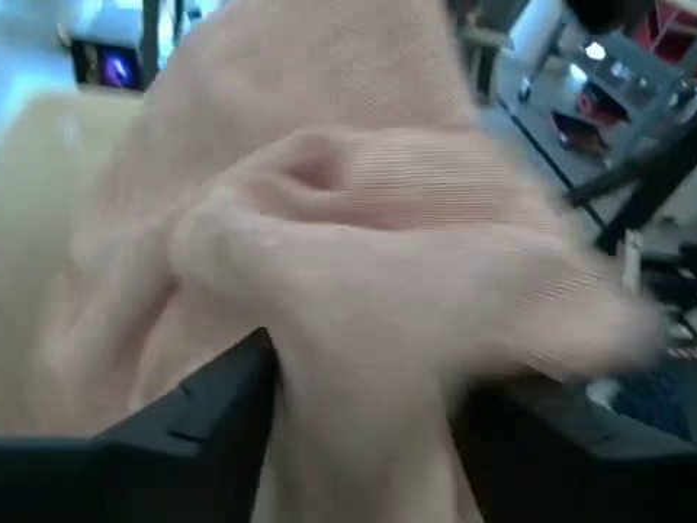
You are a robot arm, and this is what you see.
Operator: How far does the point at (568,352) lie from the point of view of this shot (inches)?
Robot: Approximately 3.0 in
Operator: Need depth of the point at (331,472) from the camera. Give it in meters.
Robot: Approximately 0.086 m
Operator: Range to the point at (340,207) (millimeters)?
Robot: Approximately 93 mm
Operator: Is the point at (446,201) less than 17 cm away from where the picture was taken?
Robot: Yes
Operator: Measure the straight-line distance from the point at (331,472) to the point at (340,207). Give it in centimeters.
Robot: Approximately 5.0 cm
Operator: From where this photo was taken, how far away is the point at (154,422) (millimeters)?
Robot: Approximately 60 mm
